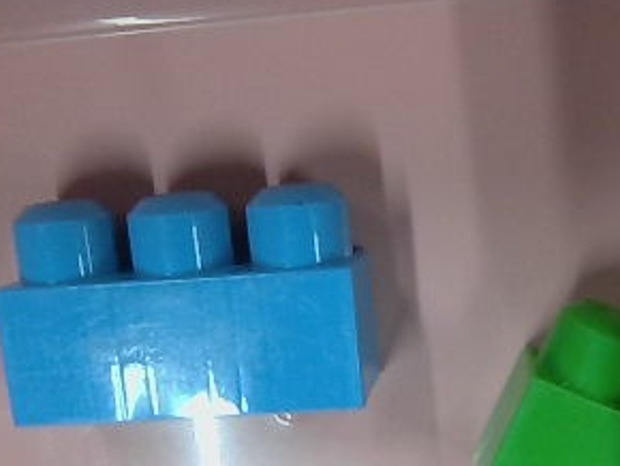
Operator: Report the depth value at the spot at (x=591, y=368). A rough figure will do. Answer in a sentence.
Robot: The camera sees the spot at (x=591, y=368) at a depth of 10 inches.
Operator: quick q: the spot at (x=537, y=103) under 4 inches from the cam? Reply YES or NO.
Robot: NO.
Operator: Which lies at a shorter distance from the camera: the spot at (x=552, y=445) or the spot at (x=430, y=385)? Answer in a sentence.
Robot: Depth-wise, of the spot at (x=552, y=445) and the spot at (x=430, y=385), the nearer is the spot at (x=552, y=445).
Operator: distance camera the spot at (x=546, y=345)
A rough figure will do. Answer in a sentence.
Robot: The spot at (x=546, y=345) has a depth from the camera of 10 inches.
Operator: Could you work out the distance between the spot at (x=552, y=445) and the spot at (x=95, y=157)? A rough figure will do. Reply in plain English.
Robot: Straight-line distance, the spot at (x=552, y=445) to the spot at (x=95, y=157): 6 inches.
